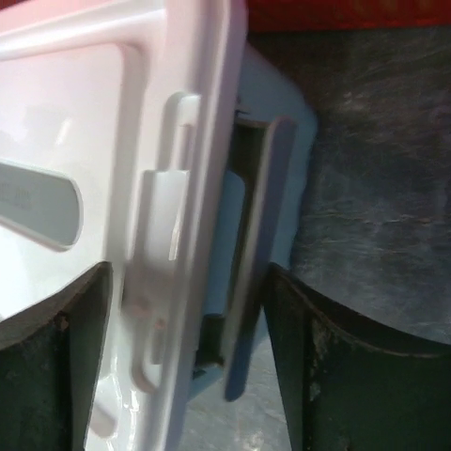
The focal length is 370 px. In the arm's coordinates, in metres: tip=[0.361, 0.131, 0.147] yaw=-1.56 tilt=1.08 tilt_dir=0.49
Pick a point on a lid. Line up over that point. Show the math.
Lid: at (85, 112)
Going straight down, the gripper lands at: (185, 270)
Error right in the picture ≈ -0.034 m
Error up in the picture ≈ 0.066 m
Picture right, in the arm's axes = (cos(yaw), sin(yaw)) = (cos(-1.56), sin(-1.56)) = (0.011, -1.000)
Picture up, in the arm's axes = (-sin(yaw), cos(yaw)) = (1.000, 0.011)
Move = error right × picture right + error up × picture up = -0.034 × (0.011, -1.000) + 0.066 × (1.000, 0.011) = (0.066, 0.035) m
New position = tip + move = (0.361, 0.131) + (0.066, 0.035) = (0.427, 0.166) m
Length of the move = √(0.066² + 0.035²) = 0.075 m
Lined up before moving (within 0.02 m)? 0.075 ≥ 0.02, so no
